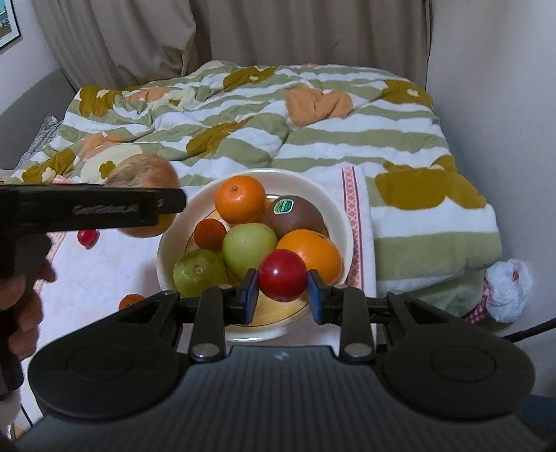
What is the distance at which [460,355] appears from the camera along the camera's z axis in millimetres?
45

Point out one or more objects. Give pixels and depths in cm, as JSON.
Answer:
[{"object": "cream bowl", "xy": [339, 223], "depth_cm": 25.7}]

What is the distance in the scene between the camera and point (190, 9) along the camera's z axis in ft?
2.860

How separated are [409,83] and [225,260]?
1018 millimetres

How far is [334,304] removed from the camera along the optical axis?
99mm

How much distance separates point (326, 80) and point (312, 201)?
820 mm

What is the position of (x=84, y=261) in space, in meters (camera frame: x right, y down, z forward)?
(-0.290, 0.070, 0.298)

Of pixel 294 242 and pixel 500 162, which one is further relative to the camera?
pixel 500 162

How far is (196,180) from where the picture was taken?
1.936ft

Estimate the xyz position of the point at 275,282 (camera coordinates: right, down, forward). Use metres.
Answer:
(-0.003, 0.035, 0.131)

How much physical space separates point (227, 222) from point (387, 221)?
282 mm

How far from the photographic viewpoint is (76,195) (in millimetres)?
97

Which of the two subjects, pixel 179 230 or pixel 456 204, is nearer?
pixel 179 230

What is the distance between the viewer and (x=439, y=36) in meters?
0.731

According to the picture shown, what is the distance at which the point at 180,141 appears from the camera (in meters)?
0.754

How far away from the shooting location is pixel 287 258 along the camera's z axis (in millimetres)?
138

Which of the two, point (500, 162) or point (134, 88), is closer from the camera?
point (500, 162)

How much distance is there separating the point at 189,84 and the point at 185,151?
52.4cm
